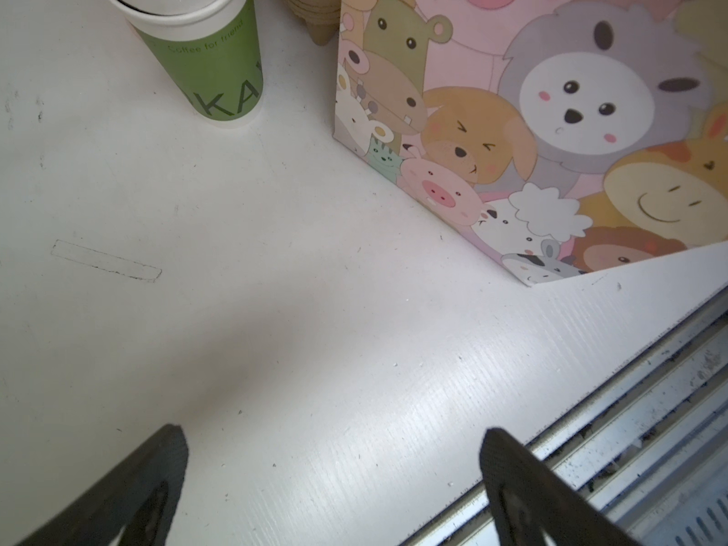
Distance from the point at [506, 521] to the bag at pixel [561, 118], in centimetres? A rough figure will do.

That's roughly 15 centimetres.

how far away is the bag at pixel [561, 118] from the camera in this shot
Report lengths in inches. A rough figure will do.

The bag at pixel [561, 118] sits about 6 inches away.

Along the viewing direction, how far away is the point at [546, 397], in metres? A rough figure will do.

Around 0.26 metres.

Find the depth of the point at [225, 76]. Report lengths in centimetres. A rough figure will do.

It's roughly 20 centimetres from the lens.

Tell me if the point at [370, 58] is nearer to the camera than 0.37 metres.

yes

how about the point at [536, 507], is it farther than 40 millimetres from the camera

yes

